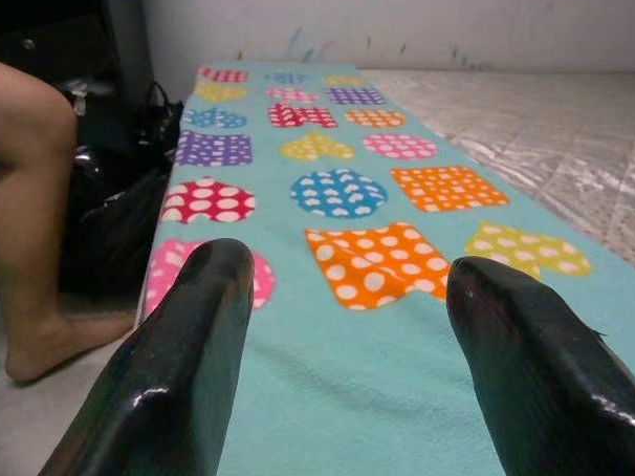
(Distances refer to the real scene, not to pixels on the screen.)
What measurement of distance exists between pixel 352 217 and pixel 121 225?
541 mm

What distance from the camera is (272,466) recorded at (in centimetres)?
24.5

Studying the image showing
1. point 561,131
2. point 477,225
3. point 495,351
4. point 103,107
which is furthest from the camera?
point 103,107

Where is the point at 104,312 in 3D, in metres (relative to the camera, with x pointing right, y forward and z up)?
(-0.462, 0.938, -0.163)

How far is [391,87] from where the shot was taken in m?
1.159

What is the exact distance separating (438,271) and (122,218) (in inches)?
26.15

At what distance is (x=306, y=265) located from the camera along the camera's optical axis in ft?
1.385

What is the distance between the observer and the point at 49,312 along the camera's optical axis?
0.772 metres

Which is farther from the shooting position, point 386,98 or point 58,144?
point 386,98

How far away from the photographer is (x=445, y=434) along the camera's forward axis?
263 millimetres

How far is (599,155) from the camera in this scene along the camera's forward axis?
29.74 inches

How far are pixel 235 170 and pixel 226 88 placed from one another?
18.04 inches

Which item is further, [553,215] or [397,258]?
[553,215]

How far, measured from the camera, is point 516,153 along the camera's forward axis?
752 mm

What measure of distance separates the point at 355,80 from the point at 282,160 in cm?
62.1

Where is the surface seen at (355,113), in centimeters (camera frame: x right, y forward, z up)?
(8.1, 89.8, 26.0)

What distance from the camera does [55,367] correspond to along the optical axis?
0.830m

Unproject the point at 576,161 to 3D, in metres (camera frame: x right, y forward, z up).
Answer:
(0.444, 0.725, 0.130)

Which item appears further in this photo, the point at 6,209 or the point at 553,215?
the point at 6,209

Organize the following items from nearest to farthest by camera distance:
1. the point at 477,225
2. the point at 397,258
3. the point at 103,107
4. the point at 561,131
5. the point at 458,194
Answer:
the point at 397,258 → the point at 477,225 → the point at 458,194 → the point at 561,131 → the point at 103,107

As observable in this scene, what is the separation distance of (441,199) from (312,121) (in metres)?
0.366

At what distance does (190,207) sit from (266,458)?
0.342m

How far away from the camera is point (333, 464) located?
0.808 ft
